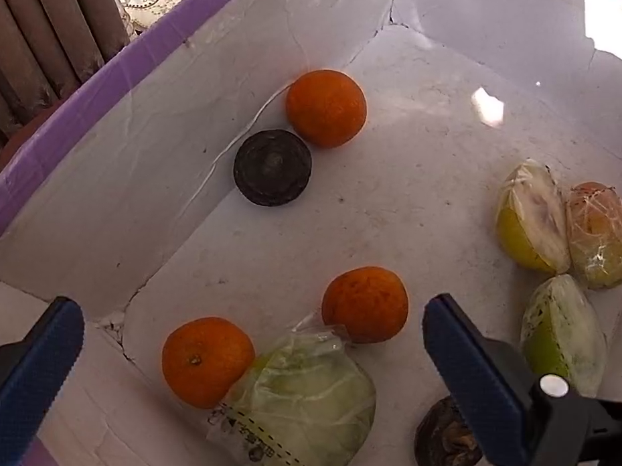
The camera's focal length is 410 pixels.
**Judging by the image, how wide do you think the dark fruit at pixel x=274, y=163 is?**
4.0 centimeters

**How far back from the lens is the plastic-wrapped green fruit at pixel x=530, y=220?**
16.6 centimeters

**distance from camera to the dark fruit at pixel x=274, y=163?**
21.1 centimeters

